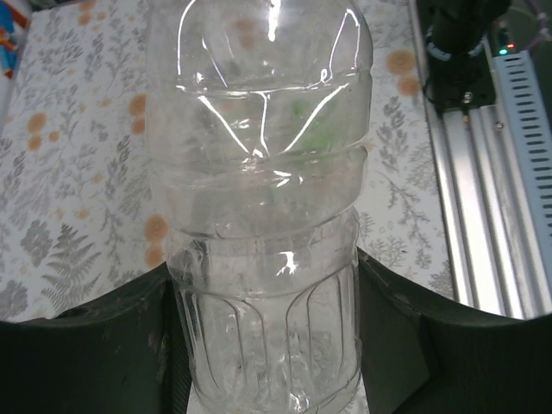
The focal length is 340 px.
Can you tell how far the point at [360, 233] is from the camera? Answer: approx. 41.0 cm
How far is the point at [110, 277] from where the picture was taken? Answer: approx. 46.8 cm
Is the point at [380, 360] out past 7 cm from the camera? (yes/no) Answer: yes
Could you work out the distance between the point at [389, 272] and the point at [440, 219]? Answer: approx. 33.3 cm
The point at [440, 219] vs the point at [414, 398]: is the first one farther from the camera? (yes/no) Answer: yes
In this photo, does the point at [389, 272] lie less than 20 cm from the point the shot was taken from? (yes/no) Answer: yes
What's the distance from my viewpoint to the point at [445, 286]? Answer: approx. 37.3 cm
